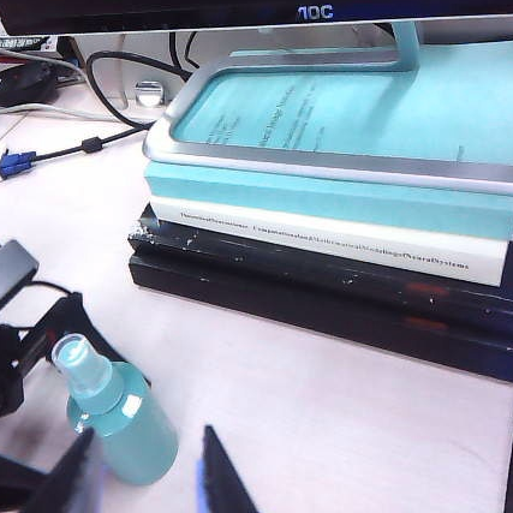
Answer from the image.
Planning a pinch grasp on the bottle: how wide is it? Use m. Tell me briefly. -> 0.046 m, roughly.
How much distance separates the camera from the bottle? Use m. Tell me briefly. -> It's about 0.304 m away.
